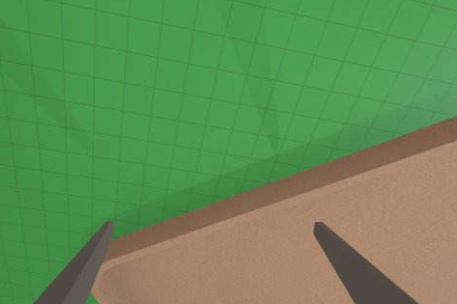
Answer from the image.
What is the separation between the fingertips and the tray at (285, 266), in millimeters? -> about 84 millimeters
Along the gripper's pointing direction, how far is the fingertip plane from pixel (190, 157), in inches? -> about 1.2 inches
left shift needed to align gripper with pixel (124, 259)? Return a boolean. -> true
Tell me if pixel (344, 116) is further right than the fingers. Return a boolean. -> true
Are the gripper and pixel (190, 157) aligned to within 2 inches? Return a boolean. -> true
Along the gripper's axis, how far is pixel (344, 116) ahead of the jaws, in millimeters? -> about 27 millimeters
